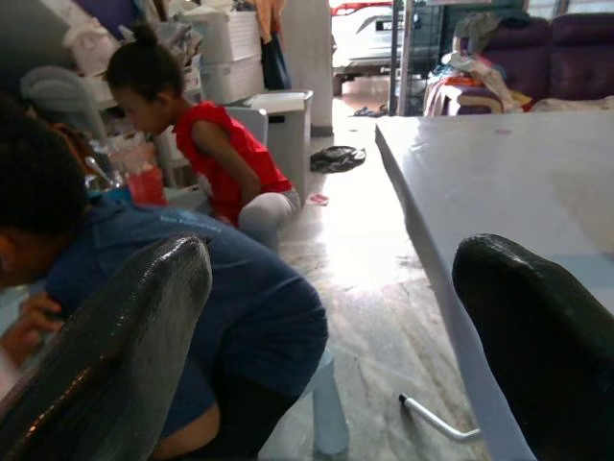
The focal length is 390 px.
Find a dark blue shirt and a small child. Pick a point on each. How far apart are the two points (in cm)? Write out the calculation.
Dark blue shirt: pixel (261, 327), depth: about 58.1 cm
Small child: pixel (252, 199), depth: about 98.4 cm
Difference across the image: about 23.3 cm
Depth difference = 98.4 - 58.1 = 40.3 cm
Total distance = sqrt(difference across the image^2 + depth difference^2) = sqrt(23.3^2 + 40.3^2) = 46.6 cm
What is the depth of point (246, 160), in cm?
99.1
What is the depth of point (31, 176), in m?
0.419
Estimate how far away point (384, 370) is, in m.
1.094
